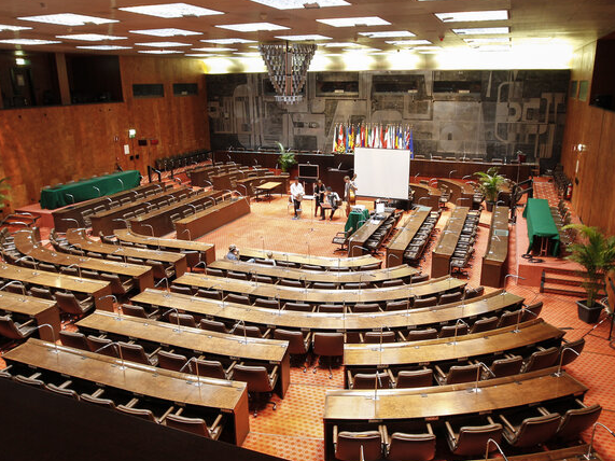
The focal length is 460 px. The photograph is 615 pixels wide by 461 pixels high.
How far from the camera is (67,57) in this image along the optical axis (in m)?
24.4

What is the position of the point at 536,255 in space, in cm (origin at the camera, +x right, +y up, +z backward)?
(651, -72, -1269)

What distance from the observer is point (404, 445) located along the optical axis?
535cm

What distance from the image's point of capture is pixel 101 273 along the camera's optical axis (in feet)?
38.1

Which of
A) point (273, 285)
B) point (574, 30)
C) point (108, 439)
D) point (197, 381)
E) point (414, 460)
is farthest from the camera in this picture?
point (574, 30)

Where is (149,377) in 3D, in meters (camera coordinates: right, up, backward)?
(-2.25, -2.10, -6.74)

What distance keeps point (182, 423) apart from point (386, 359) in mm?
3075

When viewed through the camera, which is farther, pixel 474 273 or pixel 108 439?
pixel 474 273

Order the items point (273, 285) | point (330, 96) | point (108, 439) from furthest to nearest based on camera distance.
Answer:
point (330, 96), point (273, 285), point (108, 439)

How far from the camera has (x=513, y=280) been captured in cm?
1227

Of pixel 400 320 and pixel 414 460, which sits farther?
pixel 400 320

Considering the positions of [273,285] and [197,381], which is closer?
[197,381]

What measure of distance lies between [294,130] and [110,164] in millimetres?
11364

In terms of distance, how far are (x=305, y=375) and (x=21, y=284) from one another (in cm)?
673

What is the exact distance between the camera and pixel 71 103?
22.5m

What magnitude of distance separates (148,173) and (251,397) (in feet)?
70.0

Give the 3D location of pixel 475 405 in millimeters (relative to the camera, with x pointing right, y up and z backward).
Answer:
(2172, -2257, -5839)

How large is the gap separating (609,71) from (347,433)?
16287mm

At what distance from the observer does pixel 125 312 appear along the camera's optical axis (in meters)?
9.62

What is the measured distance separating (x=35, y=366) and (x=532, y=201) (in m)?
15.7

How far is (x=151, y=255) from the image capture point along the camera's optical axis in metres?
12.8

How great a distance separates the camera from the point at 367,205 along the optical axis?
21349mm

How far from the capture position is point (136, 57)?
25309 mm
